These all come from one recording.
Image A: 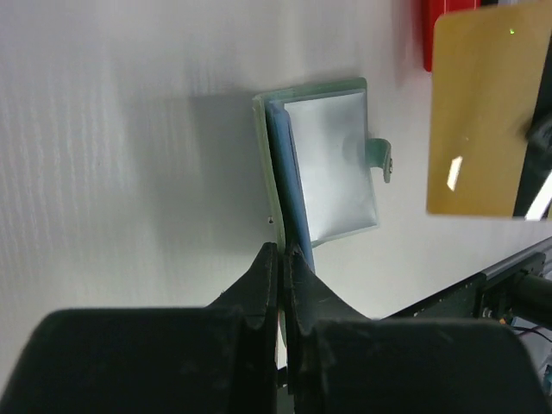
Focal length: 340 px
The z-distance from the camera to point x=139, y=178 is 6.2 in.
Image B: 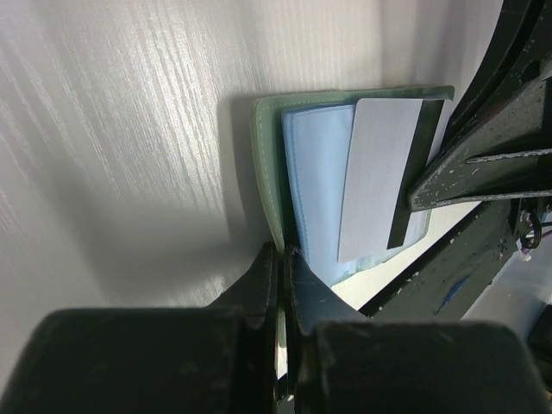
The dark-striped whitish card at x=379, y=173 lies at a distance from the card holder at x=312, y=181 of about 1.8 in.
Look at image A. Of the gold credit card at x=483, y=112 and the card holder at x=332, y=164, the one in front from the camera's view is the gold credit card.
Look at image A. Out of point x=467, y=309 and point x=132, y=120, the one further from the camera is point x=467, y=309.
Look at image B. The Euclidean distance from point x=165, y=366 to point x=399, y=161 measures 6.4 in.
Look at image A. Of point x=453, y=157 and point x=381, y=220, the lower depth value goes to point x=453, y=157.
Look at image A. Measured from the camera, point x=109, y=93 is 5.6 in away.
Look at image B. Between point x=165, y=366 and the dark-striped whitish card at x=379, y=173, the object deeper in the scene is the dark-striped whitish card at x=379, y=173.
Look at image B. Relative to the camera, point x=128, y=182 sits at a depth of 4.1 in.
